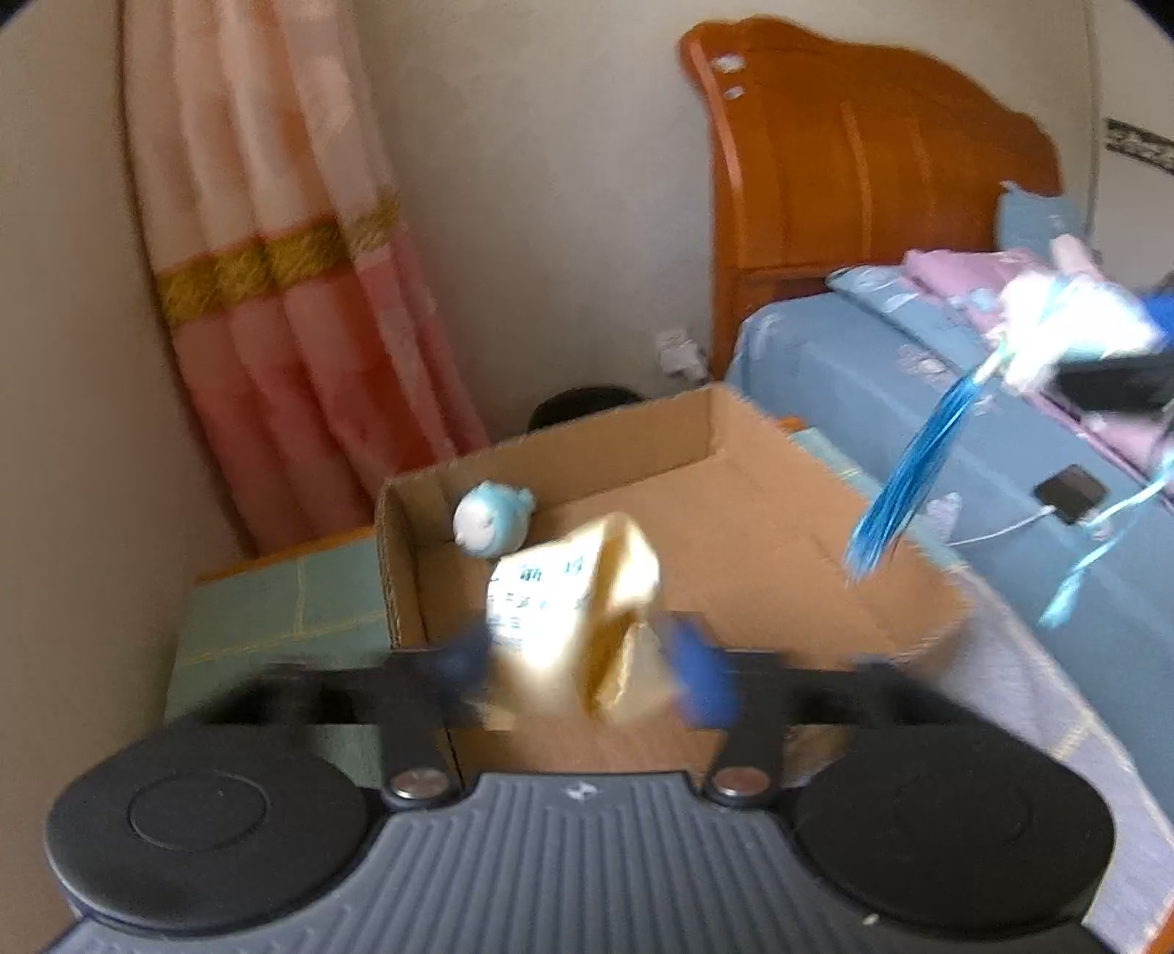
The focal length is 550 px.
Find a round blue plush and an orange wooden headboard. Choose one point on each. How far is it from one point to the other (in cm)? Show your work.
Round blue plush: pixel (490, 522), depth ≈ 32.9 cm
Orange wooden headboard: pixel (844, 169), depth ≈ 92.2 cm
Difference in the image plane ≈ 94.3 cm
Depth difference = 92.2 - 32.9 = 59.3 cm
Distance = sqrt(difference in the image plane^2 + depth difference^2) = sqrt(94.3^2 + 59.3^2) = 111.4 cm
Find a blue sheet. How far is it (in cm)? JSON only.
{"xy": [830, 368], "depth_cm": 82.1}
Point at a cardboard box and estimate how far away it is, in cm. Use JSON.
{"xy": [778, 514], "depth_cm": 36.2}
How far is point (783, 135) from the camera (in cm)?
85.9
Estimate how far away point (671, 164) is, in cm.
96.9
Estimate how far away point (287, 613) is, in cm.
34.3
